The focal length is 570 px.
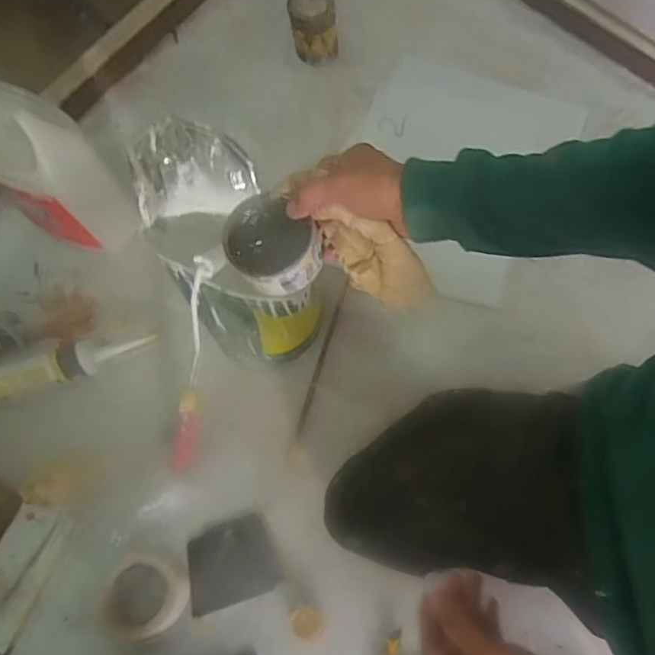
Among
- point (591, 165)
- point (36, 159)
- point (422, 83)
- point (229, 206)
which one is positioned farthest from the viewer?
point (422, 83)

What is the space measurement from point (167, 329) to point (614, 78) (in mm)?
831

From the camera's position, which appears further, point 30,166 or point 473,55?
point 473,55

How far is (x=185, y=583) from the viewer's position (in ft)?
2.502

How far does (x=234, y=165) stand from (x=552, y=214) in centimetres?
35.5

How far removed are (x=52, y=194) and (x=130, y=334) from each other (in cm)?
19.9

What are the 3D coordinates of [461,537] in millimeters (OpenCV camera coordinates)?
(136, 215, 548)

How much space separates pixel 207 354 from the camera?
85.1 centimetres

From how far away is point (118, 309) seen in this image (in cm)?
89.2

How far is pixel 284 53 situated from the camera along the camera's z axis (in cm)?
105.3

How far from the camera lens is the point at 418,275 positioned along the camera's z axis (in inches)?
20.78

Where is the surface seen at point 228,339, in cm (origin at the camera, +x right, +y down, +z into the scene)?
(-13.2, 2.3, 83.8)

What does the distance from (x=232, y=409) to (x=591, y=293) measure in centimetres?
53.5

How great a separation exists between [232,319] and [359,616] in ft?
1.381

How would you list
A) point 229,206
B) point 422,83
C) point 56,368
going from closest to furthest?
point 229,206
point 56,368
point 422,83

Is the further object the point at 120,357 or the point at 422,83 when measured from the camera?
the point at 422,83

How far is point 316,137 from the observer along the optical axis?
3.201 feet

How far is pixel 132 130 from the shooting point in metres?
1.022

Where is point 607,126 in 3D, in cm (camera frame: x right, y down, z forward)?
(44.6, -31.4, 90.7)

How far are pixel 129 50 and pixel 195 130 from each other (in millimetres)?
508

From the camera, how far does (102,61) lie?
1.018 meters

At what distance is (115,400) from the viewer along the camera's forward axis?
856 millimetres

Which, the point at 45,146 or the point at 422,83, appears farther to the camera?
the point at 422,83
